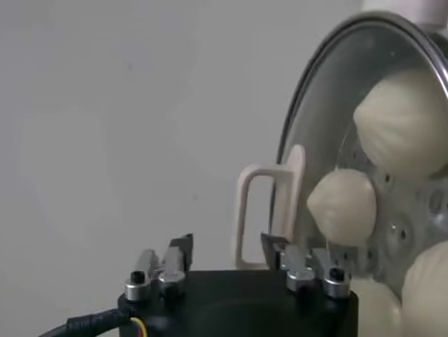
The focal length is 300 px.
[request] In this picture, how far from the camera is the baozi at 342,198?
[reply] About 10.8 inches.
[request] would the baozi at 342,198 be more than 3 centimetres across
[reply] Yes
